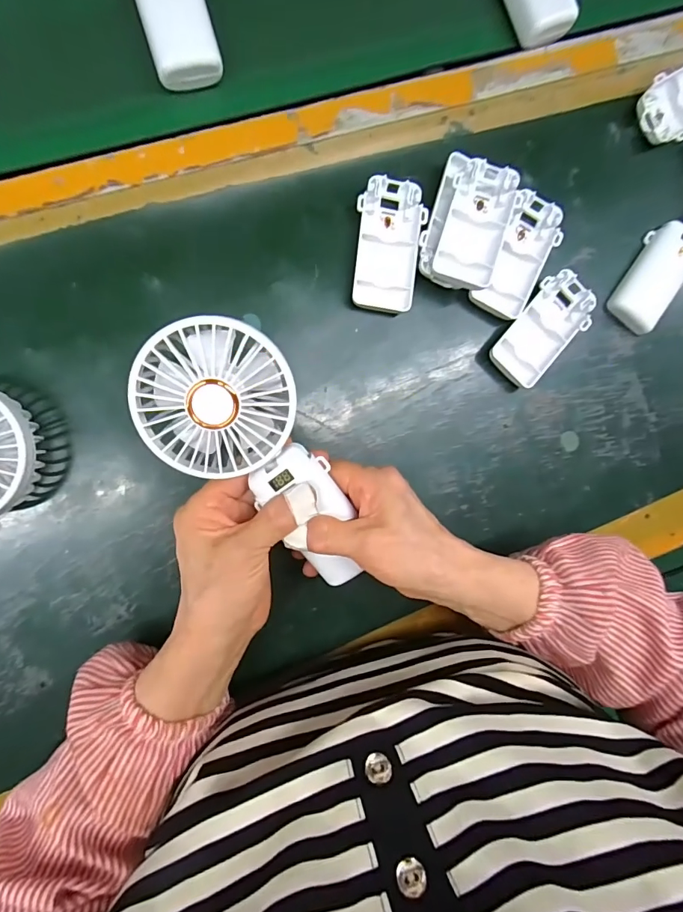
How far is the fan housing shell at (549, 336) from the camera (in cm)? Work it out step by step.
Edges: (583, 285), (500, 372)
Real size ≈ 9.6 cm
Size in pixels = √((583 − 500)² + (372 − 285)²) = 120 px
Focal length ≈ 430 px
Depth = focal length × real size ÷ size in pixels = 430 × 9.6 ÷ 120 = 34.4 cm
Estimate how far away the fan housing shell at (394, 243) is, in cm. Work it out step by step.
Edges: (397, 179), (372, 310)
Real size ≈ 10.0 cm
Size in pixels = √((397 − 372)² + (310 − 179)²) = 133 px
Depth = focal length × real size ÷ size in pixels = 430 × 10.0 ÷ 133 = 32.3 cm
